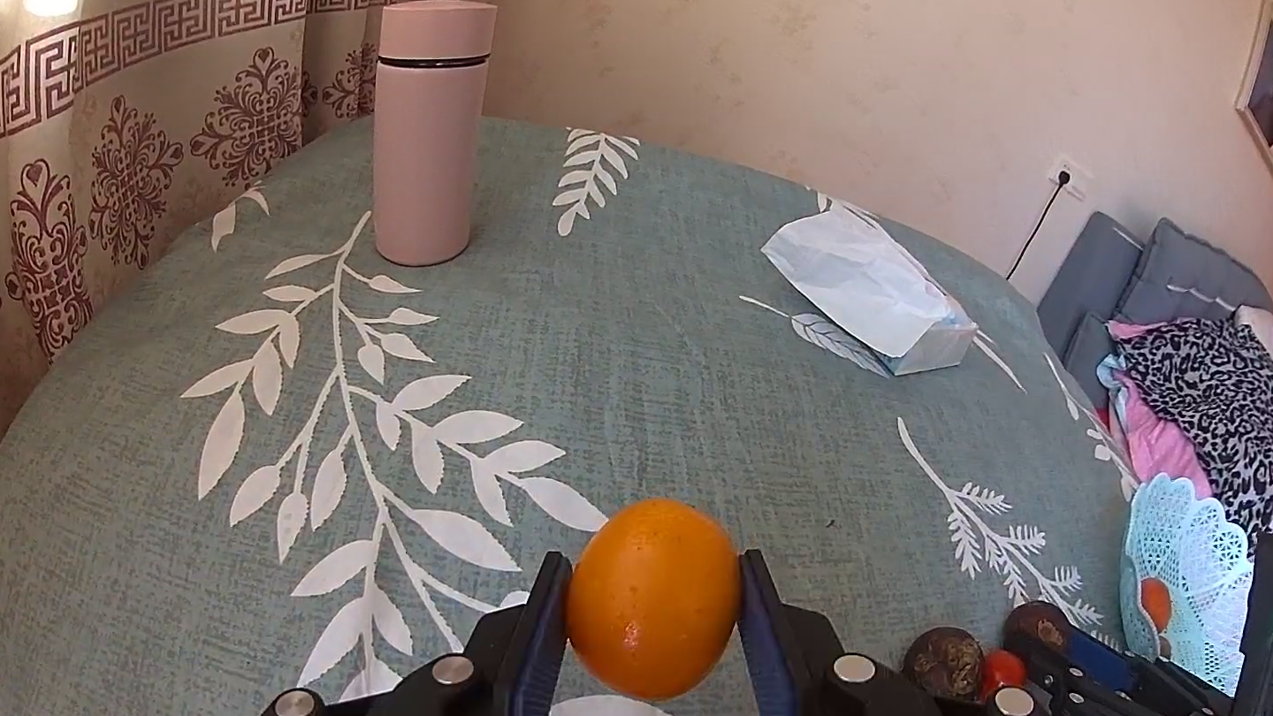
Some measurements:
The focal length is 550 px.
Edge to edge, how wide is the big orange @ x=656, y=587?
1.4 in
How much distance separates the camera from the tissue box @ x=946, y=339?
13.5 in
